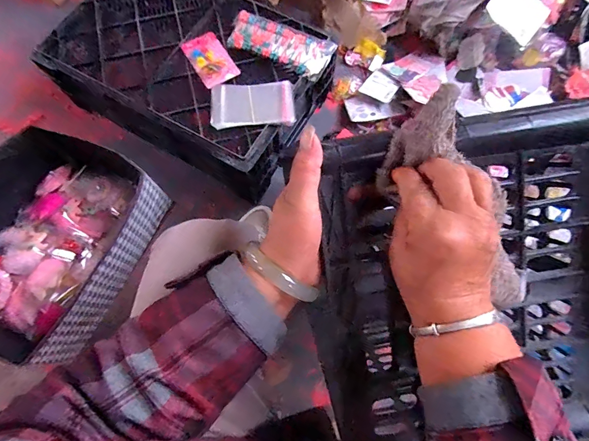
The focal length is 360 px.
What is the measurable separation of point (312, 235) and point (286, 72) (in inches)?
23.70

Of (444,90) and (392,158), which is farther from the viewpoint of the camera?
(392,158)

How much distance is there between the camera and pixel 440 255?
9.34 inches

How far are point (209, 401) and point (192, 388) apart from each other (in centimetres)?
2.5

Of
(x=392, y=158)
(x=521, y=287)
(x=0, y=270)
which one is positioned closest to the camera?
(x=392, y=158)

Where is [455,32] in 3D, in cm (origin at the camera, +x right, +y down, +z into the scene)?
(41.1, -47.9, 92.6)

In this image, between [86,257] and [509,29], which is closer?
[86,257]

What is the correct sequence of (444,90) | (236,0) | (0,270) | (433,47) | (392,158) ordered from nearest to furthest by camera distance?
(444,90) < (392,158) < (0,270) < (236,0) < (433,47)

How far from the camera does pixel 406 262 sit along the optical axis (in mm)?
255

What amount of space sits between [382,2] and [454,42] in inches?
9.25

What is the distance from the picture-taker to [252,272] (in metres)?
0.287

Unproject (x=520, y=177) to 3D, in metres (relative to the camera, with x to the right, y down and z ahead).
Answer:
(0.195, -0.037, 0.313)

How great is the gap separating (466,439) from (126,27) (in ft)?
3.273

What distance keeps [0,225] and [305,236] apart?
85.5 centimetres

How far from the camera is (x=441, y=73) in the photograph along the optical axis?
96.4cm

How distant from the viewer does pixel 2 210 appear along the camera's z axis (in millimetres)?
801

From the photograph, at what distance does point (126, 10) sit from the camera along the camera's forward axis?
33.37 inches

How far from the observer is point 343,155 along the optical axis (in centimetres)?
29.1

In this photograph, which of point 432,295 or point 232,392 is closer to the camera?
point 432,295

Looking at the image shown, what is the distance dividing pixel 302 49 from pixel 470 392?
73.2 centimetres

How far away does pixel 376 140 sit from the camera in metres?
0.293

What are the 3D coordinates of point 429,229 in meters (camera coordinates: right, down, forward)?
(0.089, 0.006, 0.239)

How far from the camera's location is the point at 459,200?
24.6 centimetres
